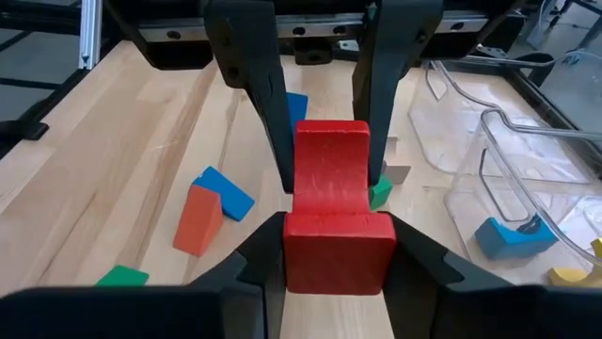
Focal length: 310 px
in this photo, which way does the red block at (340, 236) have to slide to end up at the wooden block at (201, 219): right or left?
left

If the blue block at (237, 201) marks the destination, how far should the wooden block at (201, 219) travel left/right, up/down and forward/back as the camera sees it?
0.024 m right; 0.012 m up; 0.036 m forward

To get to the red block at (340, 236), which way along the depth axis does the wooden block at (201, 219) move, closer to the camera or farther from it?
closer

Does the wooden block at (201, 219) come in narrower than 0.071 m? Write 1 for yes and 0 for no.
1

